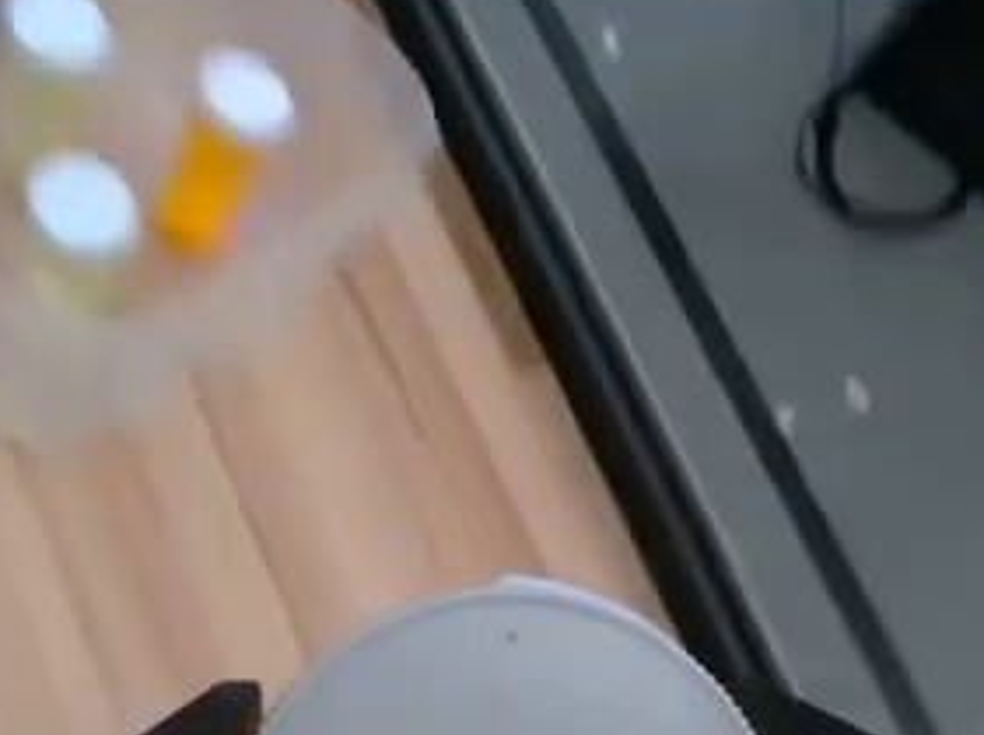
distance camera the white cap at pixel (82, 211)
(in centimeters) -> It's 28.2cm away.
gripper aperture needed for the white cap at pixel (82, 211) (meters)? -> I'd put it at 0.026m.
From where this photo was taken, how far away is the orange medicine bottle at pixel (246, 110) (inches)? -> Looks like 12.4in.
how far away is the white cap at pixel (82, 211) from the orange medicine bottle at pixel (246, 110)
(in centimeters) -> Close to 6.2cm.
